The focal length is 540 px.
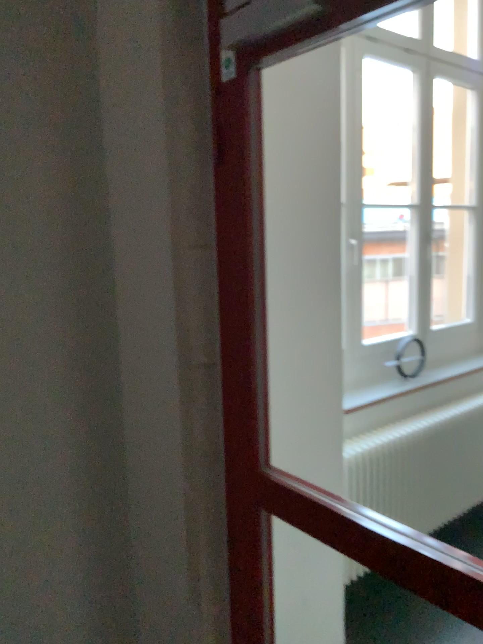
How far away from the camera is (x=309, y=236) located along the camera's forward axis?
177 centimetres

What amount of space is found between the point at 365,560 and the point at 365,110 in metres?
3.57

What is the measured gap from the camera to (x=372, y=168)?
13.7ft

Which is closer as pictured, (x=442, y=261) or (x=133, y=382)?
(x=133, y=382)

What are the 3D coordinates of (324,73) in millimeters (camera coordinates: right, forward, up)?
(272, 1756, 783)

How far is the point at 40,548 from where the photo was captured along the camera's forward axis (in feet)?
5.44

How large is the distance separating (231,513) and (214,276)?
24.3 inches

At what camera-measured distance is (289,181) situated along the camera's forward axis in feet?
5.58

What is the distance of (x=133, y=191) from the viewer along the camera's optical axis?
1.60m

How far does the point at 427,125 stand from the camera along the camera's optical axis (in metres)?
3.03

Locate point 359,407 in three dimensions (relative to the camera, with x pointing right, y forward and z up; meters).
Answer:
(0.58, 2.64, -0.45)

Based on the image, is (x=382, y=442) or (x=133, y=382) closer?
(x=133, y=382)

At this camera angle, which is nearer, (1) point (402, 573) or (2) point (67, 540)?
(1) point (402, 573)

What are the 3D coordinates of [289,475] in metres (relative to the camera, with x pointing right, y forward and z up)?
(0.12, 1.32, -0.39)

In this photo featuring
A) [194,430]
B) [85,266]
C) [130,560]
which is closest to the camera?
[194,430]

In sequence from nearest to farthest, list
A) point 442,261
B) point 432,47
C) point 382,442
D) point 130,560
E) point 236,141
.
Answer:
point 236,141
point 130,560
point 382,442
point 432,47
point 442,261

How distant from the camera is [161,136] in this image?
1.37 m

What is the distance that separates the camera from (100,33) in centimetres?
161

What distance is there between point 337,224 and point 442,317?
7.37 feet

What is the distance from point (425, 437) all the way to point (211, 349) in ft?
5.49

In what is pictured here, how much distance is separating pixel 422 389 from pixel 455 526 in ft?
2.43

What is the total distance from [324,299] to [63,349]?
2.81 ft

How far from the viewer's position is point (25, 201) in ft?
5.06
